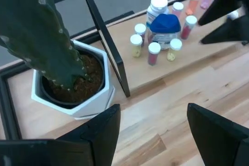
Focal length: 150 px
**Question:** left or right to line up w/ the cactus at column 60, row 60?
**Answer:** Left, that's it.

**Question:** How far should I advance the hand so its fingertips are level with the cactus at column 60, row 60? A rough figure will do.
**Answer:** Around 0.08 m to go.

